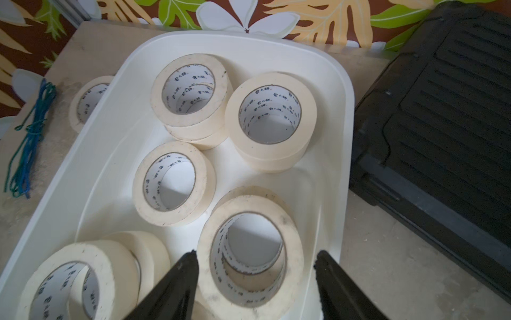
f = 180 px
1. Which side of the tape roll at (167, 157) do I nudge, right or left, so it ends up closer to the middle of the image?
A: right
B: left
B
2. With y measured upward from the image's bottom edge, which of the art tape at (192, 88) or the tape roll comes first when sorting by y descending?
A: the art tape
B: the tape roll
A
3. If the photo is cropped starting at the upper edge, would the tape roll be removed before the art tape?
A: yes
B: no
B
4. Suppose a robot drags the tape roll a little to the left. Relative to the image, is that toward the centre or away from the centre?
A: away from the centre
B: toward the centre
A
